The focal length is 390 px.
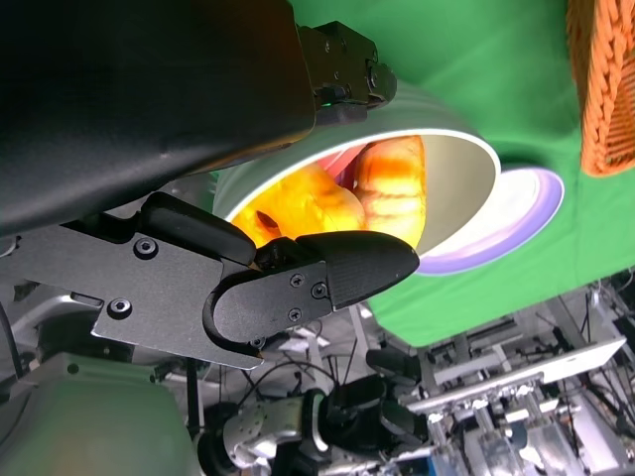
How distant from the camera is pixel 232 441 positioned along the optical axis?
1.513ft

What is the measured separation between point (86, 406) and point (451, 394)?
5.558ft

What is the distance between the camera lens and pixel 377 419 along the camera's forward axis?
393 millimetres

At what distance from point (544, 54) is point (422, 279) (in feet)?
1.178

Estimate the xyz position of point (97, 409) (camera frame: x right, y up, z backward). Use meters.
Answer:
(-0.196, -0.147, -0.333)

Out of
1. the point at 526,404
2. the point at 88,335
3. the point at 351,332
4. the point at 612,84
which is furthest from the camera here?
the point at 351,332

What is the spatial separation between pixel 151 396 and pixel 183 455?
0.066 metres

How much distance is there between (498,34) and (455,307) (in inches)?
21.52

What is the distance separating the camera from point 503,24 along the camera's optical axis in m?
0.270

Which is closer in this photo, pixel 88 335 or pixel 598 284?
pixel 88 335

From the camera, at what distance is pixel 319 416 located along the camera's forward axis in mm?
435

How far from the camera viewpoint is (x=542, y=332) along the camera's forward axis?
356.2 centimetres

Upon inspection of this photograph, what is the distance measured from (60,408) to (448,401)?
172.6 centimetres

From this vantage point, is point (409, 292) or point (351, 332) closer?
point (409, 292)

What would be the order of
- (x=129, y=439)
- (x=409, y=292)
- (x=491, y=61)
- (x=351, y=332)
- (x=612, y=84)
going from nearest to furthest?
(x=612, y=84) < (x=491, y=61) < (x=129, y=439) < (x=409, y=292) < (x=351, y=332)

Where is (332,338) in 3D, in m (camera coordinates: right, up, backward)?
(0.063, -0.719, -2.808)

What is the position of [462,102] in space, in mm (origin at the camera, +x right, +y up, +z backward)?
(114, 112, -320)

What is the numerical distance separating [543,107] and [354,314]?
2112 mm

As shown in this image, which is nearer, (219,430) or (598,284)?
(219,430)

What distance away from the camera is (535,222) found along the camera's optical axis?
1.557 ft

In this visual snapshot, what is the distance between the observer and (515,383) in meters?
1.697

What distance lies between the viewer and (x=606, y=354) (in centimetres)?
166.7

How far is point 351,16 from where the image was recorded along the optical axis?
245 millimetres
